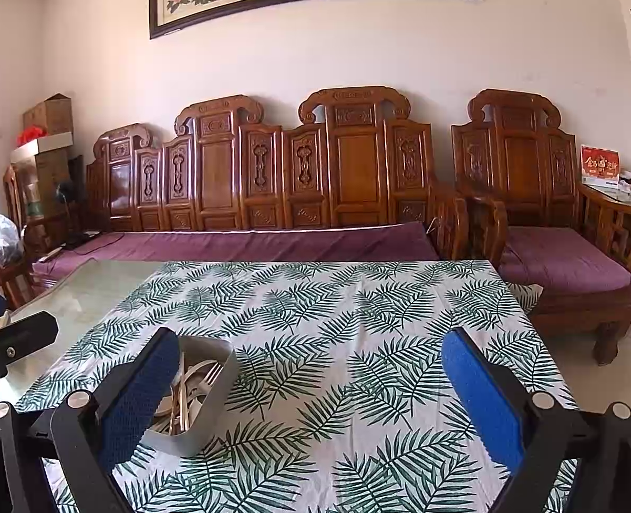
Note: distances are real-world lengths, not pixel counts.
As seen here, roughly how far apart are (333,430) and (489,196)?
87.9 centimetres

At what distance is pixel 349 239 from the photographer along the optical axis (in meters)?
1.325

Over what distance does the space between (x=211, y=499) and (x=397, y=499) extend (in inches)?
8.64

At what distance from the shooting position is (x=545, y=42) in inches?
41.97

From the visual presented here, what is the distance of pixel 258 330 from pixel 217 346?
118 millimetres

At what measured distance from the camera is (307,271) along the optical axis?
2.797 ft

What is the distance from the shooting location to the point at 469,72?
1.246 meters

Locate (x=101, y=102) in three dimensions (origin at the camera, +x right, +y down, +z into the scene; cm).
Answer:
(-141.4, -99.8, 161.5)

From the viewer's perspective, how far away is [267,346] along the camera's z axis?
1.903ft

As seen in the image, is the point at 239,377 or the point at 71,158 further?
the point at 71,158

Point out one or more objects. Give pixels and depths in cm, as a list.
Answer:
- armchair [542, 203]: 127.4 cm

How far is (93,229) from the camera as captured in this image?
179.0 cm

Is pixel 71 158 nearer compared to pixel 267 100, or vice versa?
pixel 267 100

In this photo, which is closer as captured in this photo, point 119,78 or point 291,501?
point 291,501

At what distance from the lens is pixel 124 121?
1642 millimetres

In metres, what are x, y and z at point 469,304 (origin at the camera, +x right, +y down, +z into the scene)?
(0.334, 0.106, 0.640)

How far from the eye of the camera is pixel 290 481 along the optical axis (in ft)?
1.071

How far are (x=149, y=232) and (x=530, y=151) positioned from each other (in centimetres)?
205.4
